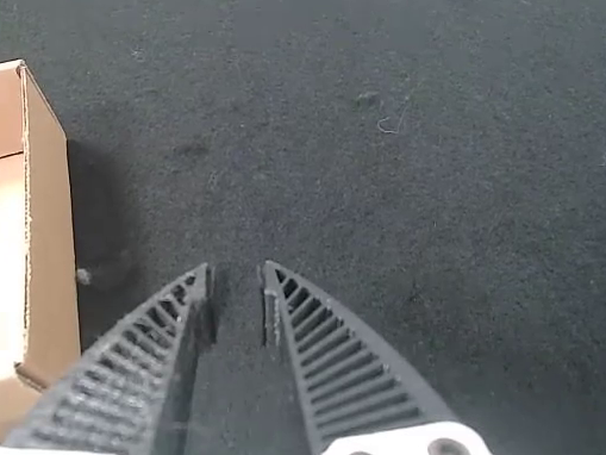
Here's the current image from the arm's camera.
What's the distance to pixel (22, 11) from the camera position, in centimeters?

Depth: 32.1 centimeters.

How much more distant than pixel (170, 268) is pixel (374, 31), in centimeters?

Something like 7.0 centimeters.

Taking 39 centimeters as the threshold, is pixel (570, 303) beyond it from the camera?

no

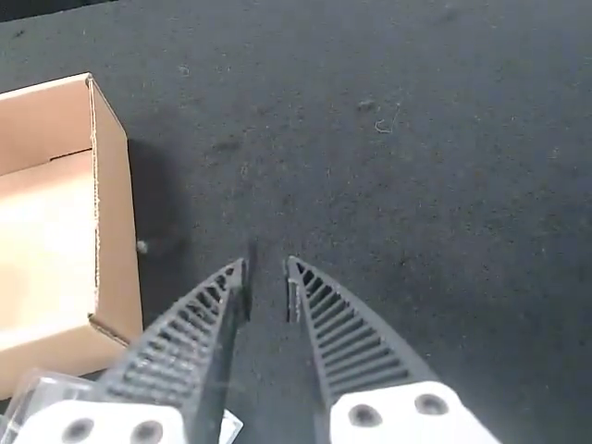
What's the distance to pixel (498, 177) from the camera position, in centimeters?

Depth: 22.1 centimeters.

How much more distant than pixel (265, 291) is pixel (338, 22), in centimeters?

Something like 9.8 centimeters.

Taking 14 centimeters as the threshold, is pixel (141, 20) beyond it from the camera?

yes

